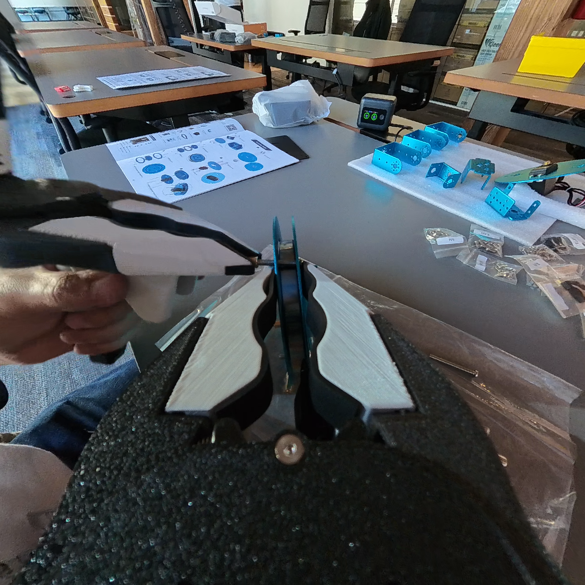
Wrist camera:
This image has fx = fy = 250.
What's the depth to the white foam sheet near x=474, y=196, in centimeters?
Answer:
~38.8 cm
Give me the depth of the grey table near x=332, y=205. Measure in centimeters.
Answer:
~37.7 cm
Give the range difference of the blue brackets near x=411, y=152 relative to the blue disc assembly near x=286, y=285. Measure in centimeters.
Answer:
~32.2 cm
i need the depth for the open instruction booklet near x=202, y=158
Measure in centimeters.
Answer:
~47.9 cm
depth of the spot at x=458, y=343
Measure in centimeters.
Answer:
~22.5 cm
